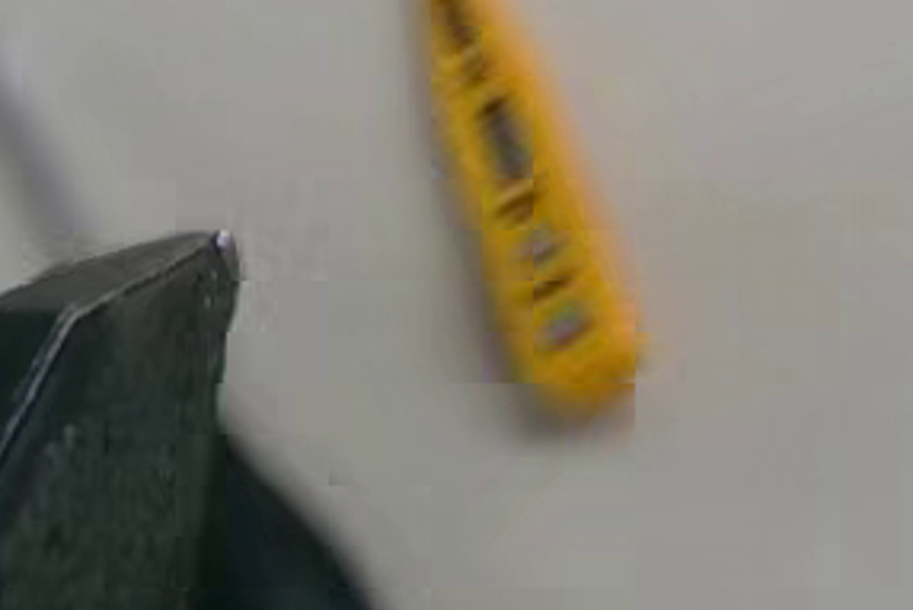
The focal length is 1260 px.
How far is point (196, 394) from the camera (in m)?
0.091
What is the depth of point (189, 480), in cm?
9.0
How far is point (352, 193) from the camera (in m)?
0.196
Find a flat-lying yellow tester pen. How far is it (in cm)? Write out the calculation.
Location: (553, 282)
Opposite edges: (448, 142), (554, 107)
Size in pixels = √((554 − 448)² + (142 − 107)²) = 112 px
Physical size ≈ 1.7 cm
Distance from the camera = focal length × physical size ÷ size in pixels = 1260 × 1.7 ÷ 112 = 19.1 cm
